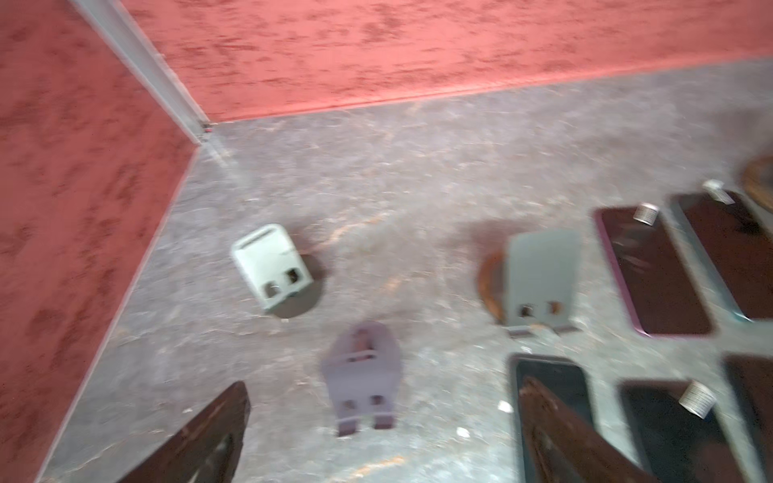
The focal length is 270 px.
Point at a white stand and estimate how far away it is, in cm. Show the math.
Pixel: (272, 267)
Edge pixels: (245, 280), (296, 250)
Span in the image = sqrt((296 - 245)^2 + (280 - 250)^2) = 59 px
Real span: about 6.3 cm
Distance = focal length * real span / span in the image = 270 * 6.3 / 59 = 28.8 cm
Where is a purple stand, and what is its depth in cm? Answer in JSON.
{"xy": [364, 376], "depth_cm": 23.6}
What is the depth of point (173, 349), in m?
0.35
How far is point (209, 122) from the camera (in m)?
0.61
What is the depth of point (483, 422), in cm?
26.7
